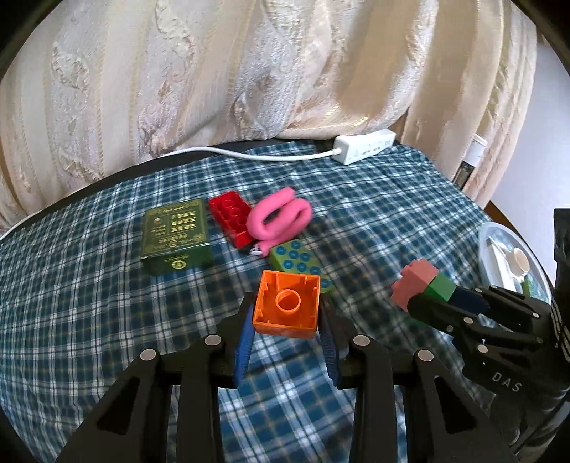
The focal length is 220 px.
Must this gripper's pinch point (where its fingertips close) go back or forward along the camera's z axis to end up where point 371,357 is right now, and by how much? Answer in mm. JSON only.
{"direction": "back", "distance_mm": 63}

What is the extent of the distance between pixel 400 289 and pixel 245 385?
0.434 ft

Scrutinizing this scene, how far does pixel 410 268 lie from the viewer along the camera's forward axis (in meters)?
0.139

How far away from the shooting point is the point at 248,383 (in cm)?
13.0

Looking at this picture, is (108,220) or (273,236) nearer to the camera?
(273,236)

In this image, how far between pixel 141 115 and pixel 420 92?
0.627 metres

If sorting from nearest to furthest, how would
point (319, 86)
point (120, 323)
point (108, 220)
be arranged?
point (120, 323)
point (108, 220)
point (319, 86)

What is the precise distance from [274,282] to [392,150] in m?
0.425

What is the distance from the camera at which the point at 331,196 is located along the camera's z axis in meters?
0.279

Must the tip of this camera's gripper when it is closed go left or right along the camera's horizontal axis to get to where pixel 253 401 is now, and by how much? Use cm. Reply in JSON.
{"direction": "left", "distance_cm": 2.2}

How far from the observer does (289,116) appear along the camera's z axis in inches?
12.12

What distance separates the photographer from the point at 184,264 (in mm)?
181

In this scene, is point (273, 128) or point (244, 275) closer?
point (244, 275)

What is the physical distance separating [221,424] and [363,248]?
209mm

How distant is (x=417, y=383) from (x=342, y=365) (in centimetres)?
2.9

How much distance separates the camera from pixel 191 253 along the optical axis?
17.5 cm

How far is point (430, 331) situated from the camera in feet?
0.530

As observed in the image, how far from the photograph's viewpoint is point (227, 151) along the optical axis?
1.045ft

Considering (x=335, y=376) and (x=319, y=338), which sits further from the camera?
(x=319, y=338)

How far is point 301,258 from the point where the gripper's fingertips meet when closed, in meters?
0.066

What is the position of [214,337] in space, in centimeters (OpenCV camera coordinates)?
(-2.9, 3.9, 8.0)

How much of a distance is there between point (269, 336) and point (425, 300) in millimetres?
117

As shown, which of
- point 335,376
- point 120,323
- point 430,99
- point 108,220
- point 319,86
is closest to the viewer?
point 335,376

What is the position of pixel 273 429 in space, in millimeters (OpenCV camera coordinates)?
(-8, 129, 109)

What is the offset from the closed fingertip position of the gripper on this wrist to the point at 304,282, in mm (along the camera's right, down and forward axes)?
(10, -13, -16)

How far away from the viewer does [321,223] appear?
242 millimetres

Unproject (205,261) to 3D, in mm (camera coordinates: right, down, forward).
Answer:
(-72, 18, 188)
